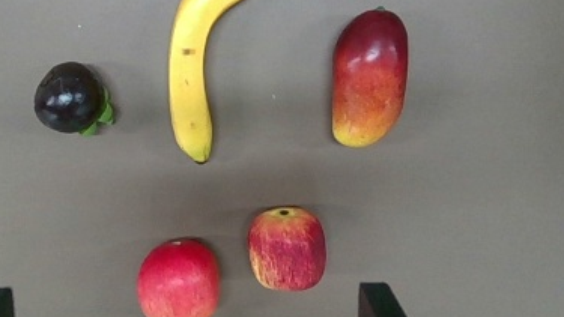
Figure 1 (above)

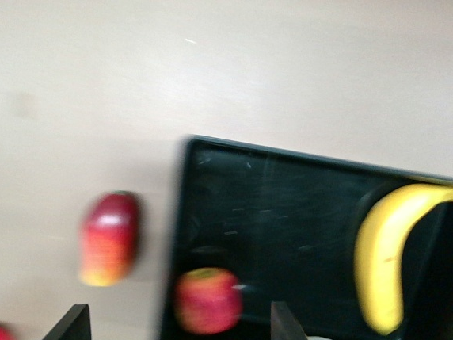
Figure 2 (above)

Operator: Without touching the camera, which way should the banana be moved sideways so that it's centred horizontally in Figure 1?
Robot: Right
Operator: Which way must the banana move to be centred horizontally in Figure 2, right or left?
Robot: Left
